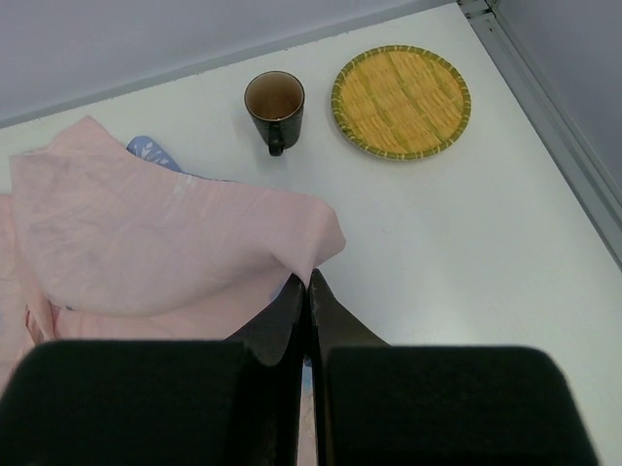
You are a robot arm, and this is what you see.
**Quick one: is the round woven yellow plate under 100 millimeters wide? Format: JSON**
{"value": false}

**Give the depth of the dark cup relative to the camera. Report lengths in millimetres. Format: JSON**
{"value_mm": 457}

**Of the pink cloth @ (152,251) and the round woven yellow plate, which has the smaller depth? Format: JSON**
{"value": "pink cloth"}

